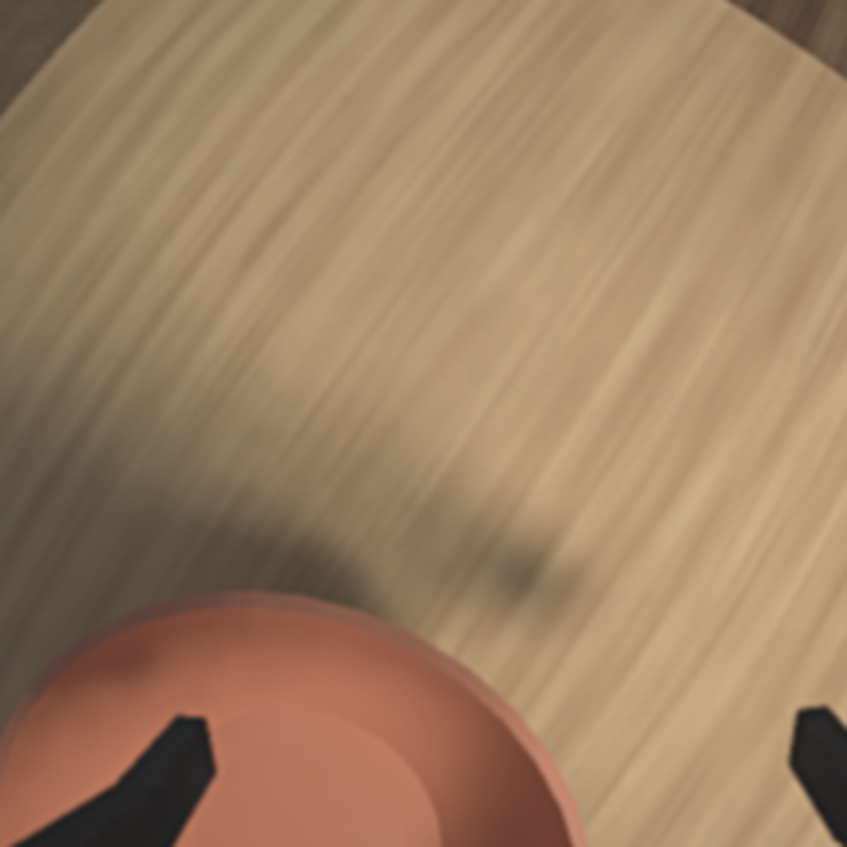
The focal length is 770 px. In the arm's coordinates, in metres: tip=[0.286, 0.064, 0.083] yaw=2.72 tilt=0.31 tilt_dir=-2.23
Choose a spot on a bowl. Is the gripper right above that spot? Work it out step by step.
Bowl: pixel (308, 839)
Where the gripper would land: (493, 727)
Error right in the picture ≈ -0.043 m
Error up in the picture ≈ -0.036 m
Picture right, in the arm's axes = (cos(yaw), sin(yaw)) = (cos(2.72), sin(2.72)) = (-0.912, 0.409)
Picture up, in the arm's axes = (-sin(yaw), cos(yaw)) = (-0.409, -0.912)
Move = error right · picture right + error up · picture up = -0.043 · (-0.912, 0.409) + (-0.036) · (-0.409, -0.912) = (0.054, 0.015) m
Goal = tip + move = (0.286, 0.064) + (0.054, 0.015) = (0.340, 0.079) m
Length of the move = √(0.054² + 0.015²) = 0.056 m
Lined up (within 0.02 m)? 0.056 ≥ 0.02, so no
